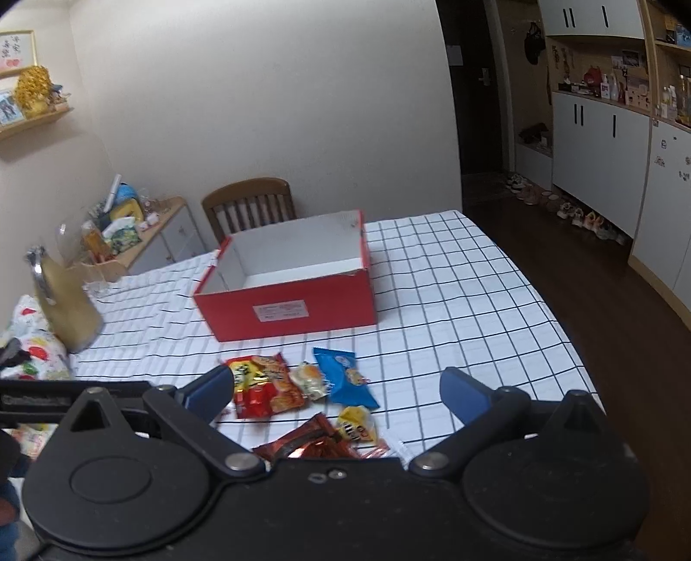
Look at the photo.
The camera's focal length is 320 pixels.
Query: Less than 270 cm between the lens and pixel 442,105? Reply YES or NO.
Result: YES
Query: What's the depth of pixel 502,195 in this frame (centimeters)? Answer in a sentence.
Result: Pixel 502,195 is at a depth of 252.4 cm.
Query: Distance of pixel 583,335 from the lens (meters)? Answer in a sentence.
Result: The distance from the camera to pixel 583,335 is 1.217 m.
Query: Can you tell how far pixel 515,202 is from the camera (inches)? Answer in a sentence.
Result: The distance between the lens and pixel 515,202 is 93.4 in.
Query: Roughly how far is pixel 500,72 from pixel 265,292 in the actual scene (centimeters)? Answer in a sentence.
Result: The Euclidean distance from pixel 500,72 to pixel 265,292 measures 319.0 cm.
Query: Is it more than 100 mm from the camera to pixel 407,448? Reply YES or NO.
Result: YES
